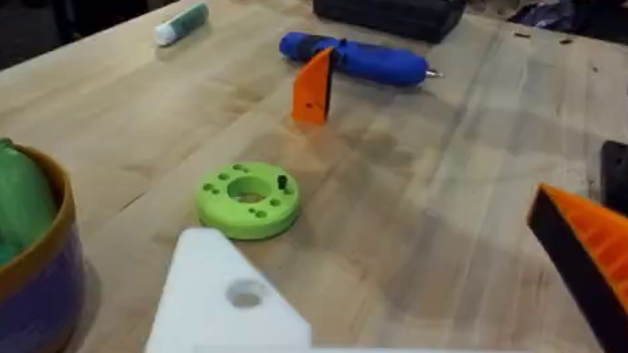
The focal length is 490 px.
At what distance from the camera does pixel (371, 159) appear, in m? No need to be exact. 0.51 m
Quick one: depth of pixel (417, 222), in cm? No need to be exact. 43 cm
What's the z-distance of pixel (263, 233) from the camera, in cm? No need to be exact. 39 cm
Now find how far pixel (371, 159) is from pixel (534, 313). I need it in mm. 214 mm
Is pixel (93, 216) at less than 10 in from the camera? no
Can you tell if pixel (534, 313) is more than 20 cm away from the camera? yes
